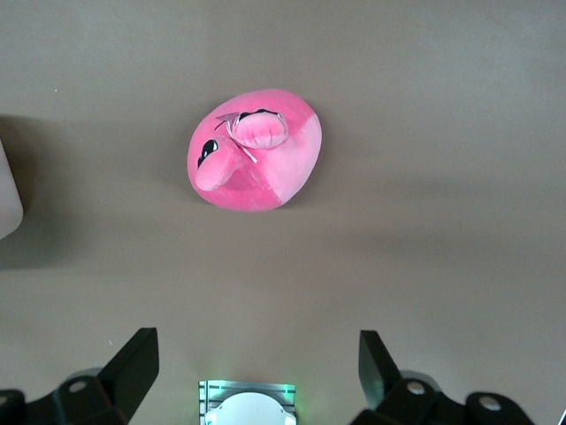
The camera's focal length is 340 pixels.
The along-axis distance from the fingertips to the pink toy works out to 0.223 m.
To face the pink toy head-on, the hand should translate 0.021 m to the left and 0.106 m up.
